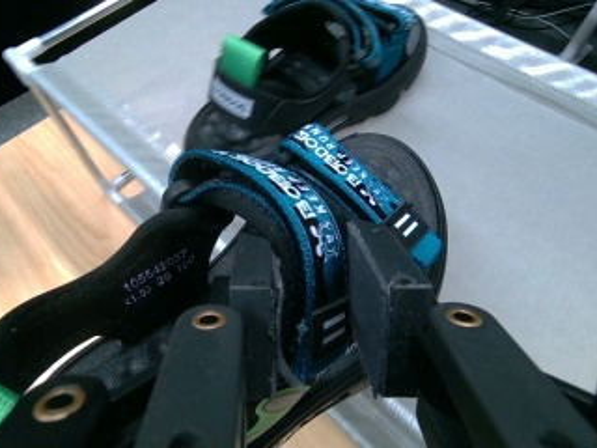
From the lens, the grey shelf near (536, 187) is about 24.8 centimetres away.
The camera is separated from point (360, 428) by 34.5 centimetres.
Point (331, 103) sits 22.6 centimetres from the camera.
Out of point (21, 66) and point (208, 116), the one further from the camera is point (21, 66).
